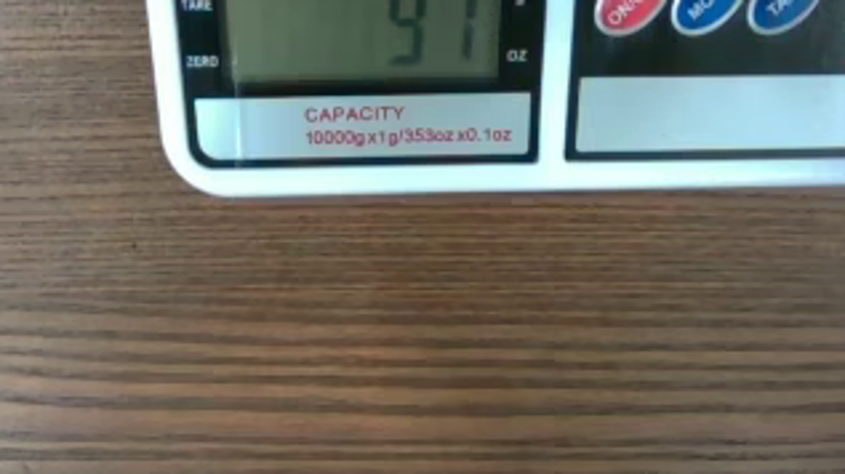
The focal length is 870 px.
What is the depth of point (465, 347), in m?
0.20
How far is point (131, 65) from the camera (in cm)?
18.0
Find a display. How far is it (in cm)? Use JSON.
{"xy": [374, 27], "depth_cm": 16.0}
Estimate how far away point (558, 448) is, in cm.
20.7
